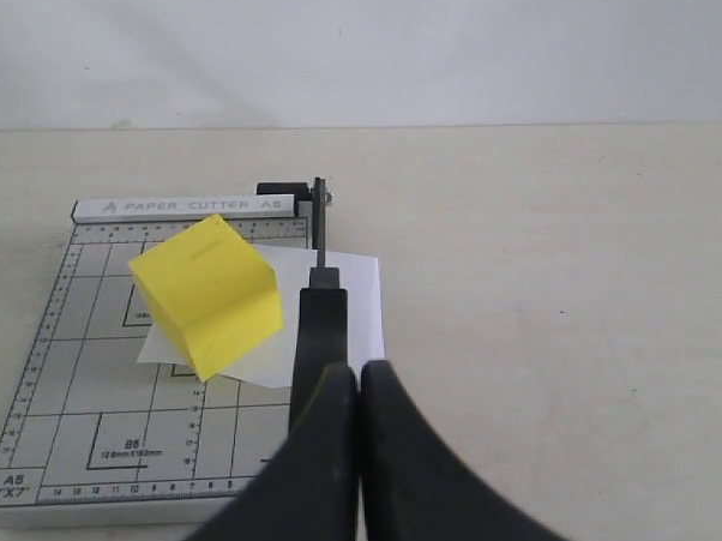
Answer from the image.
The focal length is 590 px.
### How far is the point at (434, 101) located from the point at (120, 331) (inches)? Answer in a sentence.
The real-world distance between the point at (434, 101) and the point at (120, 331) is approximately 14 inches.

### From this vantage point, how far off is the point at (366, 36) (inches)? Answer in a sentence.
Along the camera's viewing axis, the point at (366, 36) is 20 inches out.

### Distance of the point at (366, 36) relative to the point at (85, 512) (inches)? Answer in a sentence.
The real-world distance between the point at (85, 512) and the point at (366, 36) is approximately 16 inches.

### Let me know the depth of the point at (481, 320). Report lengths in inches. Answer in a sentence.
From where the picture was taken, the point at (481, 320) is about 17 inches away.

